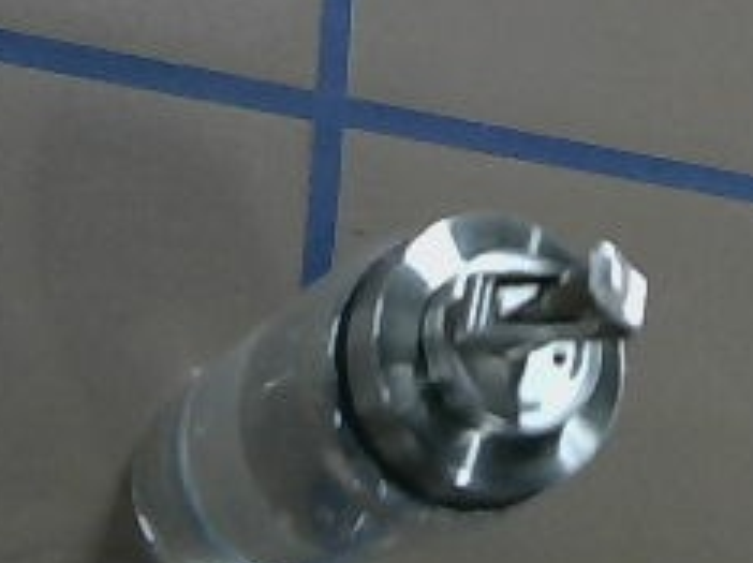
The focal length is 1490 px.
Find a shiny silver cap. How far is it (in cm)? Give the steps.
Location: (481, 339)
Edges: (440, 504), (519, 219)
Size in the image = sqrt((519 - 440)^2 + (504 - 219)^2) = 296 px
Actual size ≈ 5.5 cm
Distance = focal length * actual size / size in the image = 1490 * 5.5 / 296 = 27.7 cm
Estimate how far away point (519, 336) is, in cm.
25.3
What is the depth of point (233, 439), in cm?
32.4
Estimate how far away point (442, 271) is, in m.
0.27
